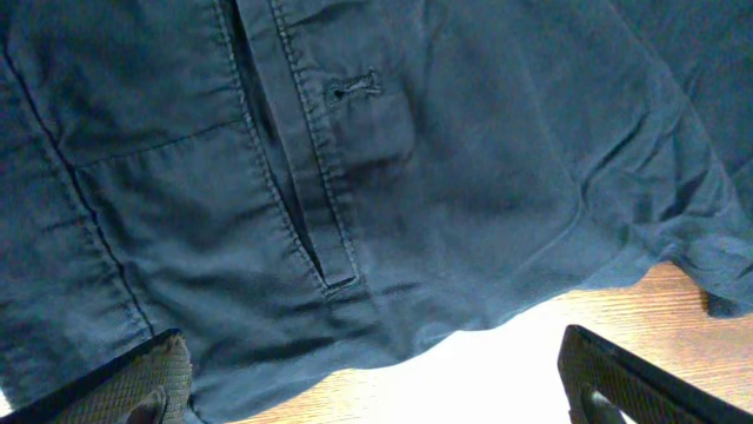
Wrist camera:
How far apart are the jaw tips and the navy fabric at column 318, row 178 (m)? Return JSON.

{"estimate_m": 0.08}

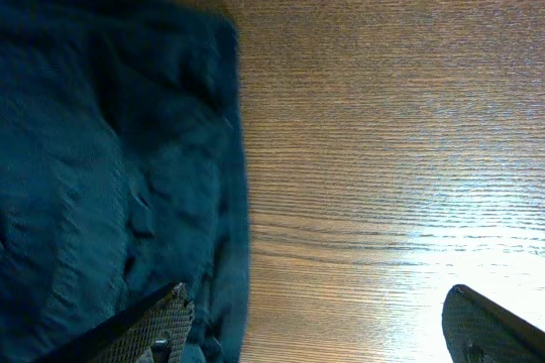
How far apart are the jaw tips and the navy fabric at column 122, row 186 (m)? Return JSON.

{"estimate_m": 0.15}

